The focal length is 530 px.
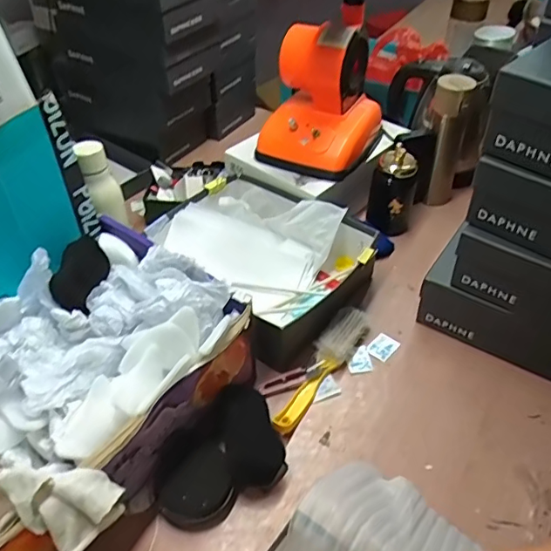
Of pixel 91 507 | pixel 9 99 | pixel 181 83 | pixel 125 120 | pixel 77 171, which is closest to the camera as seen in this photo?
pixel 91 507

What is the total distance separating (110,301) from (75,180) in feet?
0.62

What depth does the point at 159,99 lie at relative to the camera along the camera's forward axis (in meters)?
1.00

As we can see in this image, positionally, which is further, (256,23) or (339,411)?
(256,23)

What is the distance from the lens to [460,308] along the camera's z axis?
75.4cm

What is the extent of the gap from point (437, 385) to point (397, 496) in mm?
193

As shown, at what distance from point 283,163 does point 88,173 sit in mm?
327

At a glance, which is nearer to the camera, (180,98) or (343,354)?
(343,354)

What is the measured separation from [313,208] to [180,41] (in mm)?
382

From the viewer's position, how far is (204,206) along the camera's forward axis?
0.88 meters

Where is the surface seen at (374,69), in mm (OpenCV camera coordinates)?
(208, -433, 1115)

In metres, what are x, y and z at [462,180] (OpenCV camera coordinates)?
(0.373, -0.189, 1.060)

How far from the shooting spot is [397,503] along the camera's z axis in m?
0.58

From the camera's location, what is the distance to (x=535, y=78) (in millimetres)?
548

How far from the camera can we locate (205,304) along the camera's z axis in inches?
25.19

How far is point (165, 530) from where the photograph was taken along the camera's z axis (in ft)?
1.99

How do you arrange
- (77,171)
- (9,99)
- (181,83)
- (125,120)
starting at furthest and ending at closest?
(125,120) → (181,83) → (77,171) → (9,99)

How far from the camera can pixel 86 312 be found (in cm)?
63.7

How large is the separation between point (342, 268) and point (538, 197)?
0.35 m

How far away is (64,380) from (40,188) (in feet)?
0.81

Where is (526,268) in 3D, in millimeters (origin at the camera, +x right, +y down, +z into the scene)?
(308, -9, 653)

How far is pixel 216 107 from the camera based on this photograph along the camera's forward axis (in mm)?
1160

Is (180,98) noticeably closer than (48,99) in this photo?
No
